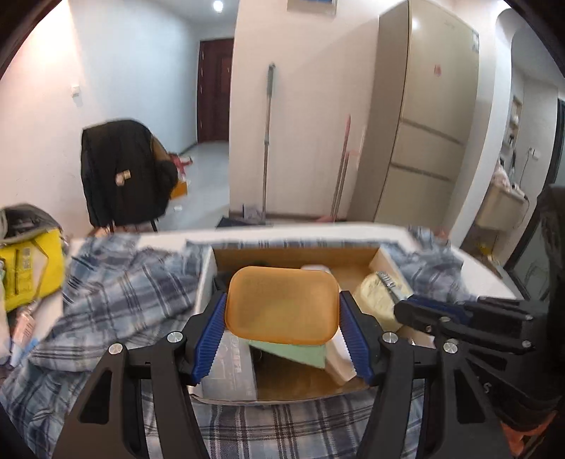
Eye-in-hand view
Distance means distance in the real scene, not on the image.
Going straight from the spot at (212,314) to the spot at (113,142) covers 132 cm.
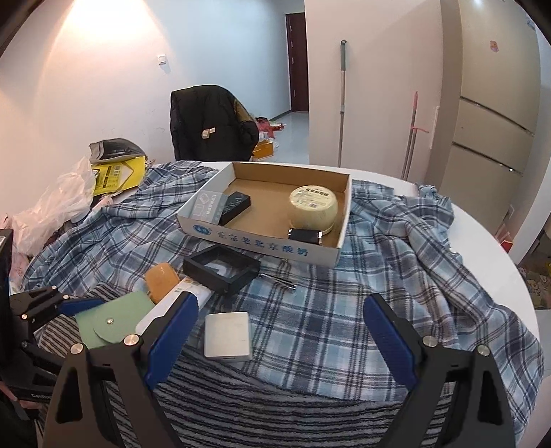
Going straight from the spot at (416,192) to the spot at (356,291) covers 31 cm.
